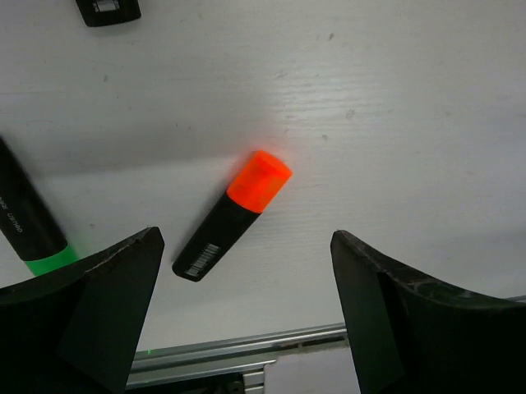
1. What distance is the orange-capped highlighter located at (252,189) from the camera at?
18.8 centimetres.
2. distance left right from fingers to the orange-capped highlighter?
0.3 centimetres right.
